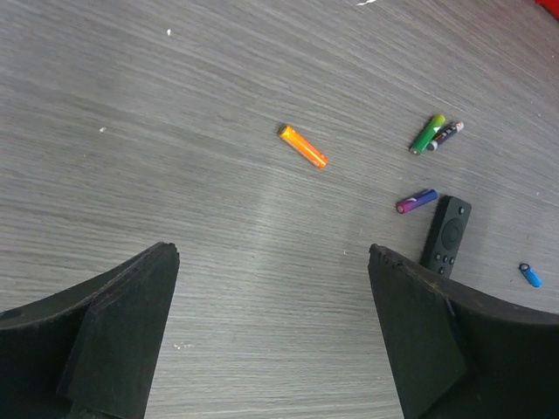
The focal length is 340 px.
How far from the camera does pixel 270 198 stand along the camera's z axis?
0.841ft

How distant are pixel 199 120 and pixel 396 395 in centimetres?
33.2

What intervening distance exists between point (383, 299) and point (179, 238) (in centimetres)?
14.9

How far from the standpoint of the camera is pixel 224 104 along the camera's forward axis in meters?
0.231

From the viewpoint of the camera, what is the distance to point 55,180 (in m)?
0.196

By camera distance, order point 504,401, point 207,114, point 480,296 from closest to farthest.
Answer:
point 504,401
point 480,296
point 207,114

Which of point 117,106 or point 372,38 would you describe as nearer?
point 117,106

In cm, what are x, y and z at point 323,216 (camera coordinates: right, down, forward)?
(3.5, 0.4, 27.9)

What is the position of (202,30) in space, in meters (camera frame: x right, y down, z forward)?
(-0.050, -0.116, 0.217)

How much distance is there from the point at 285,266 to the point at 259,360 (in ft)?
0.262

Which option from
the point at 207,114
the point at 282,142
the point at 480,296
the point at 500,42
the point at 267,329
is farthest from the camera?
the point at 500,42

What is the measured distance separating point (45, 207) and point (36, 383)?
0.165 m

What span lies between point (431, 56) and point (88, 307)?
32.6cm

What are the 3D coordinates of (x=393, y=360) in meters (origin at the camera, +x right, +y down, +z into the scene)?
(0.040, 0.053, 0.121)

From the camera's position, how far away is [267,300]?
269 mm

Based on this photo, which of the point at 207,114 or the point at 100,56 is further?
the point at 207,114

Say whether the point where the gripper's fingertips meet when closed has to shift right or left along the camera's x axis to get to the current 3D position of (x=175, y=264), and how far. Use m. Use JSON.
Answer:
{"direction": "left", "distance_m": 0.043}

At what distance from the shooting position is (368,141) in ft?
0.937

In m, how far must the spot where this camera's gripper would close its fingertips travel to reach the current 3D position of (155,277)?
0.049

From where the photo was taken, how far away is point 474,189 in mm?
353

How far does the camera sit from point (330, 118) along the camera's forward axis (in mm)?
267

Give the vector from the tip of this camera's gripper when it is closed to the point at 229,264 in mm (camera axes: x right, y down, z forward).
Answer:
(-34, 21, 101)

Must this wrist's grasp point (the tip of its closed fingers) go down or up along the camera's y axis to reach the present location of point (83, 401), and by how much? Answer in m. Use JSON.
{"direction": "down", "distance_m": 0.025}

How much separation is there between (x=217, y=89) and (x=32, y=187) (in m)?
0.124

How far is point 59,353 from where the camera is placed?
0.069 meters

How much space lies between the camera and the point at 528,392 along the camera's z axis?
60 millimetres

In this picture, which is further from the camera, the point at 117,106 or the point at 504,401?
the point at 117,106
